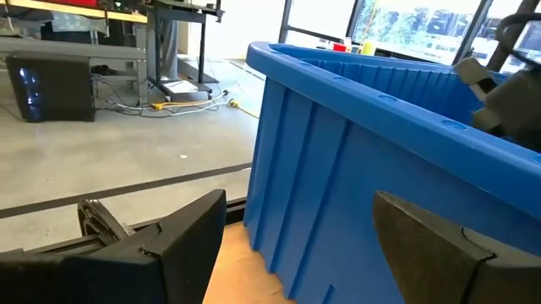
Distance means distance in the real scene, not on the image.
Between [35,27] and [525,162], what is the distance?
3.00 m

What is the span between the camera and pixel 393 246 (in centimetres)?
8.8

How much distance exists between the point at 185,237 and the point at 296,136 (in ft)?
0.47

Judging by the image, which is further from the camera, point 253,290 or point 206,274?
point 253,290

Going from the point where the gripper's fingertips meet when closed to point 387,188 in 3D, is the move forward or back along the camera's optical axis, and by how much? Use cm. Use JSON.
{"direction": "forward", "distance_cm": 3.4}

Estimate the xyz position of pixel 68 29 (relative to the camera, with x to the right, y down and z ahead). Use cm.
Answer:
(-170.1, -104.3, 224.0)

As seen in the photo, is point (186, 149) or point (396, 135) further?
point (186, 149)

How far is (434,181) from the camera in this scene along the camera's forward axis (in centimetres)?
12.2

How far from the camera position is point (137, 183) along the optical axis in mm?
1666

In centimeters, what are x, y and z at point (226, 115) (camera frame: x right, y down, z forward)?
(-50.4, -42.5, 293.9)

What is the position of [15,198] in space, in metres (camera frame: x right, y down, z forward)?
(-1.315, 0.221, 1.381)

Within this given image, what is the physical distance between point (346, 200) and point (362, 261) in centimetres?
3.8

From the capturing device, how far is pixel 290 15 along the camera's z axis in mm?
4683

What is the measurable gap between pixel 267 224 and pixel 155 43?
2.95m

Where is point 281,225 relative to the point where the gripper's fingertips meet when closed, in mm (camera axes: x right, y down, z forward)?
(-3, 41, 124)

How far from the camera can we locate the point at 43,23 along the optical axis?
84.51 inches

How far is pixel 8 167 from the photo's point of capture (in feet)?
5.14

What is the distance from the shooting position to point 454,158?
0.10m

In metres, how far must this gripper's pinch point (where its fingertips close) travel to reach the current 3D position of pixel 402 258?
0.04

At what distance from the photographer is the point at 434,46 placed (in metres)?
3.00

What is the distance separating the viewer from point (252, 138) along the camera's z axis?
254.2 centimetres

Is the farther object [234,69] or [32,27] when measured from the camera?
[234,69]

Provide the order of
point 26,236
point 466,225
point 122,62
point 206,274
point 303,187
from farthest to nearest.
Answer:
point 122,62 > point 26,236 > point 303,187 > point 466,225 > point 206,274

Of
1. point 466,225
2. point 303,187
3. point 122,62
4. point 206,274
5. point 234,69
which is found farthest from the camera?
point 234,69

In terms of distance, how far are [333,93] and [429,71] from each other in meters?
0.33

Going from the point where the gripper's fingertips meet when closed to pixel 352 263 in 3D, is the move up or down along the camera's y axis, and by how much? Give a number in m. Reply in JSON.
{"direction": "down", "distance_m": 0.051}

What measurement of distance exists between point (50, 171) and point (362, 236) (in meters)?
2.01
